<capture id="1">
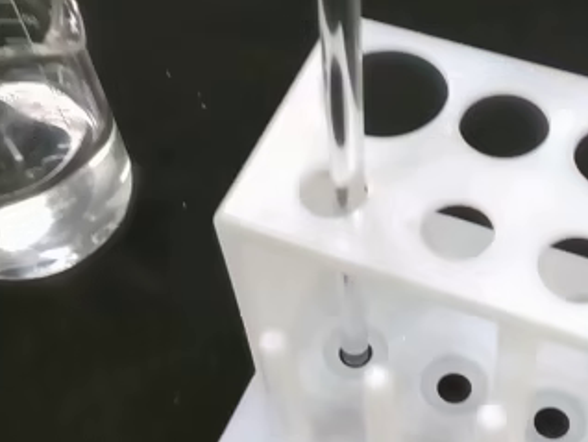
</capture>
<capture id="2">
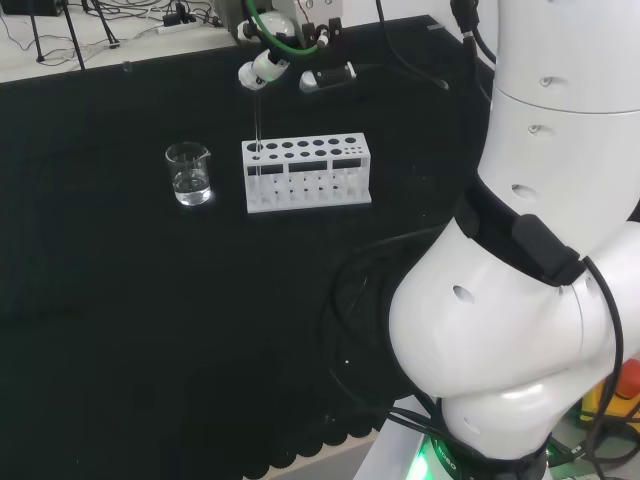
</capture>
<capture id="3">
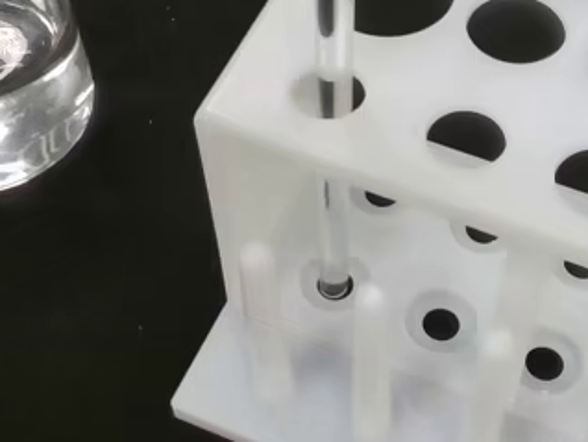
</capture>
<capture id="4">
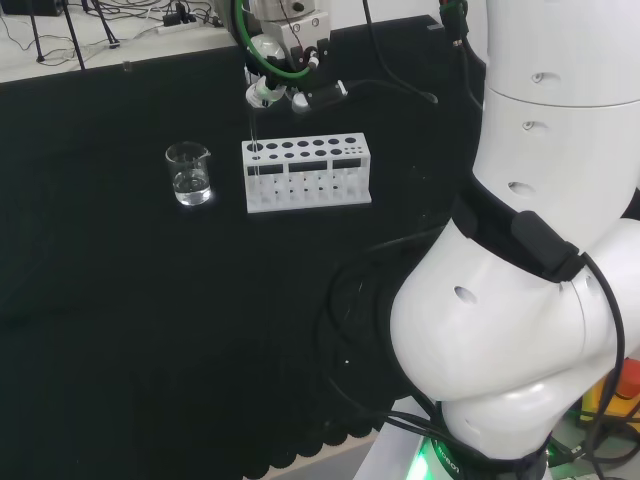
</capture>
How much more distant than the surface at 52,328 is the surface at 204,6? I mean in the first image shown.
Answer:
roughly 3 in
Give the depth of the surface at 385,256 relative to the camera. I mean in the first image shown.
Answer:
roughly 10 in
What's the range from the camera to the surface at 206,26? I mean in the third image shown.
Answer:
roughly 14 in
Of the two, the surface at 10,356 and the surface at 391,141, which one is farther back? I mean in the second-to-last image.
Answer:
the surface at 10,356
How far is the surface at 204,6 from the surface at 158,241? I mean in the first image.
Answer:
roughly 4 in
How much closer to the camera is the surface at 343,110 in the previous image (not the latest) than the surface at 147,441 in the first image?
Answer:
4 in
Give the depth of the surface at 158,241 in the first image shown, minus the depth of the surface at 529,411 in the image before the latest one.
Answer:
3 in
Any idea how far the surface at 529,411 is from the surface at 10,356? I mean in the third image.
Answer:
roughly 5 in
